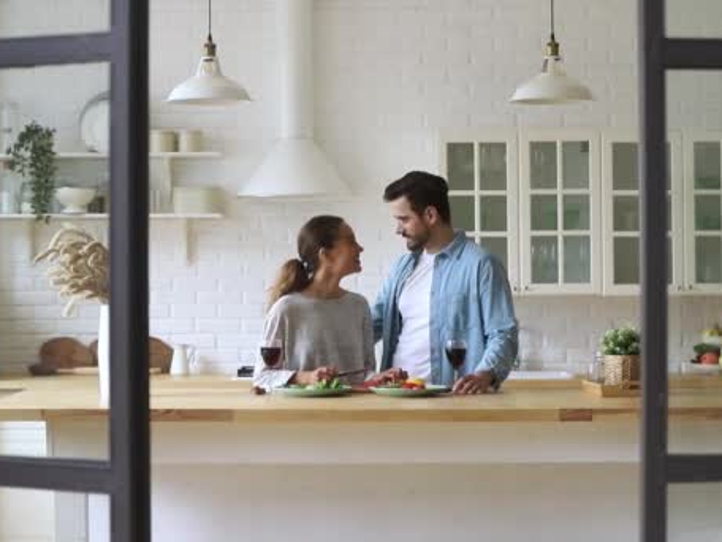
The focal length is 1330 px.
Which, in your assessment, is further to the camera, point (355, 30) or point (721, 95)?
point (355, 30)

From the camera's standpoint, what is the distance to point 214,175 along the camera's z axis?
7359mm

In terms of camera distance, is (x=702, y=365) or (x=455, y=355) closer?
(x=702, y=365)

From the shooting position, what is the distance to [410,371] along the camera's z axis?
492 cm

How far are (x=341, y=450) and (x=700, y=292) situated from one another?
134 centimetres

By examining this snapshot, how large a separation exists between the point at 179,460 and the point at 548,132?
3.42m

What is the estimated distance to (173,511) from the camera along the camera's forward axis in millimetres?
4457

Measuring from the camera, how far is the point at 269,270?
7.36 meters

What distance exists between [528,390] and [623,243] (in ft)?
7.92

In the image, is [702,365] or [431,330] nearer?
[702,365]

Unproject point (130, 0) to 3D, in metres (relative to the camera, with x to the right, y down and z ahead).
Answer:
(-0.41, -0.48, 2.34)

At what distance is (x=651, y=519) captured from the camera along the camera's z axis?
242 cm

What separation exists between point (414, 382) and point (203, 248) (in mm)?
3094

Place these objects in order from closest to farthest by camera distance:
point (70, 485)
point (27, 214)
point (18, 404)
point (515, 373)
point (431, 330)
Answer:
point (70, 485), point (27, 214), point (18, 404), point (431, 330), point (515, 373)

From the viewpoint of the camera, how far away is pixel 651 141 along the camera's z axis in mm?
2395

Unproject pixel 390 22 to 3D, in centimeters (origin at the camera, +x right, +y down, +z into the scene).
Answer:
(16, -136, 735)

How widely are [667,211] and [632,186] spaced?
473cm

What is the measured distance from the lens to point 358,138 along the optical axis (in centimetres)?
738

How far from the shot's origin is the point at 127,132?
92.4 inches

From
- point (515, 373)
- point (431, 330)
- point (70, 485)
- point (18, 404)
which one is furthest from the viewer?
point (515, 373)

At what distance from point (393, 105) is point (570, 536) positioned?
3.41 meters

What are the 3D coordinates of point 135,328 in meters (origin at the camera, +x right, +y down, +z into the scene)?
(-0.40, 0.10, 2.38)

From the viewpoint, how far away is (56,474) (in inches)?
94.8
